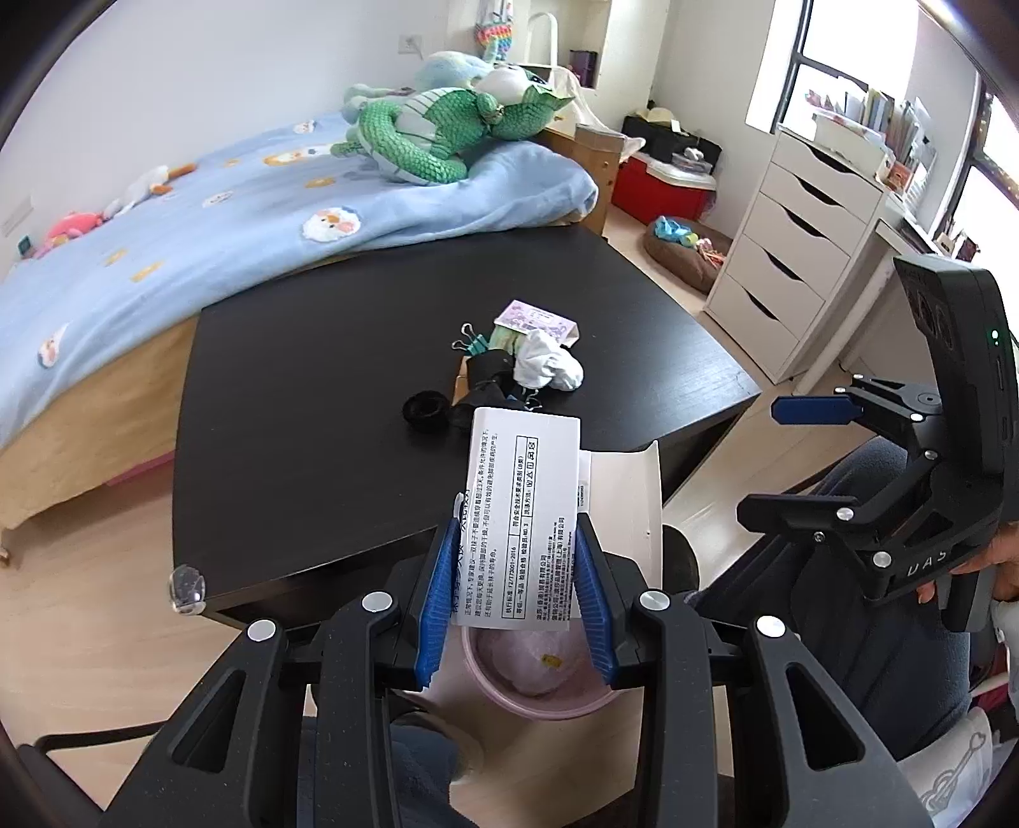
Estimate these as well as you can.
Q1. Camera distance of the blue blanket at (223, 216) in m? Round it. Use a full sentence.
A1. The blue blanket lies at roughly 0.51 metres from the camera.

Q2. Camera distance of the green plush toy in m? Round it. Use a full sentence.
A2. The green plush toy lies at roughly 0.48 metres from the camera.

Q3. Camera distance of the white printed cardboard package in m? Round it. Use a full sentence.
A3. The white printed cardboard package lies at roughly 0.11 metres from the camera.

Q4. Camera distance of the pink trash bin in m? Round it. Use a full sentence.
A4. The pink trash bin lies at roughly 0.49 metres from the camera.

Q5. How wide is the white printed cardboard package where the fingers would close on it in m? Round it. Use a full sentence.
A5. Edge to edge, the white printed cardboard package spans 0.03 metres.

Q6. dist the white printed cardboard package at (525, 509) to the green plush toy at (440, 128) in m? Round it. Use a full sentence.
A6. The distance of the white printed cardboard package from the green plush toy is about 0.63 metres.

